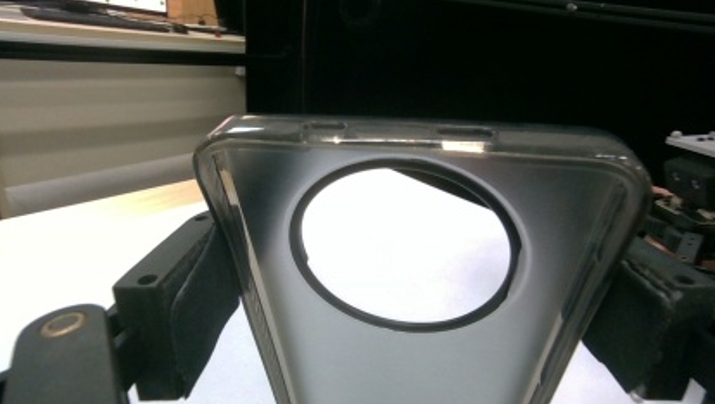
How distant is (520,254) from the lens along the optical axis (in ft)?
0.235

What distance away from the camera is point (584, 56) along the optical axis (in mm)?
991

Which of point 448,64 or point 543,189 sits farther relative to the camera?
point 448,64

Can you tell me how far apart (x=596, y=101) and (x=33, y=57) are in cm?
136.9

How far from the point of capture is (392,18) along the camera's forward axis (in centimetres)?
135.1

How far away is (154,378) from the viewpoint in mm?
67

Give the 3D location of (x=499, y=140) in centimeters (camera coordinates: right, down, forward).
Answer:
(2.4, -1.0, 6.2)

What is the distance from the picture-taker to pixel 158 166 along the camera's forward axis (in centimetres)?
156.4

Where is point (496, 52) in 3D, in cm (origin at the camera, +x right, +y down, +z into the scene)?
(42.6, -45.9, 114.3)

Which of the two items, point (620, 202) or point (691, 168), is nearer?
point (620, 202)

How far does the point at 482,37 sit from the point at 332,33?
1.997ft

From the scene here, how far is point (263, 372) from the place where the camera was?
0.812 feet

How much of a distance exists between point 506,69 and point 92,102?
54.44 inches

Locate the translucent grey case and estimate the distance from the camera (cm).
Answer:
[562,228], 6.7 cm

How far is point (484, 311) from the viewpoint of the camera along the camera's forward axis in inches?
3.16

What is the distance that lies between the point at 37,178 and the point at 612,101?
69.48 inches

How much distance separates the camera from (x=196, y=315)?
7.2 centimetres

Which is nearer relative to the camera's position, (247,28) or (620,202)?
(620,202)
